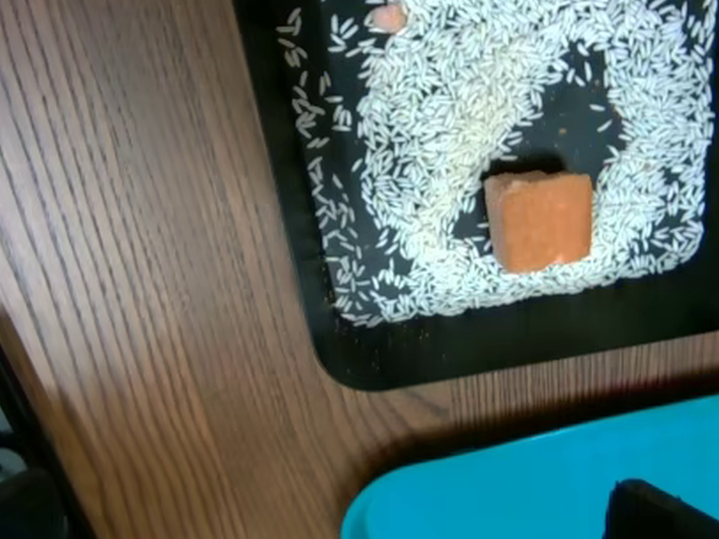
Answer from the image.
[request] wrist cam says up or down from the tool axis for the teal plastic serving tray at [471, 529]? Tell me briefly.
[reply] Down in the wrist-cam view.
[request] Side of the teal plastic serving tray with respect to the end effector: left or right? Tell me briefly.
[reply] Right, no doubt.
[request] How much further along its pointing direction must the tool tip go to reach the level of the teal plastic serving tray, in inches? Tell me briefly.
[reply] Approx. 6.4 in.
